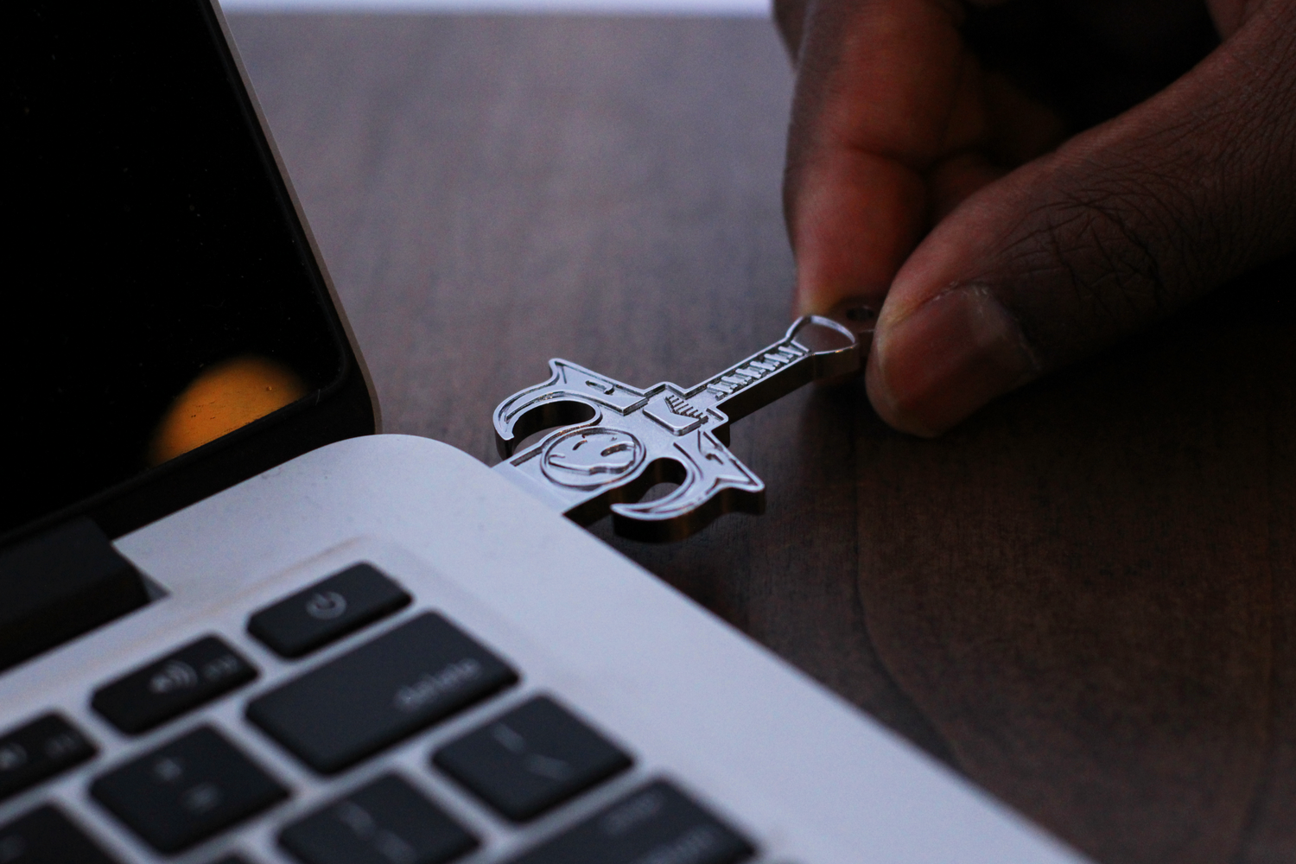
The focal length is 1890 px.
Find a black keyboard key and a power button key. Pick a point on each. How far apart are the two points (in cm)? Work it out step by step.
Black keyboard key: pixel (380, 693), depth ≈ 17.2 cm
Power button key: pixel (327, 610), depth ≈ 18.1 cm
Offset in the image plane ≈ 0.9 cm
Depth offset = 18.1 − 17.2 = 0.9 cm
Total distance = √(offset in the image plane² + depth offset²) = √(0.9² + 0.9²) = 1.3 cm
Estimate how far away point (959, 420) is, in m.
0.250
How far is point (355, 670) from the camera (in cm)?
17.5
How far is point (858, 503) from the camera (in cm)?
23.8
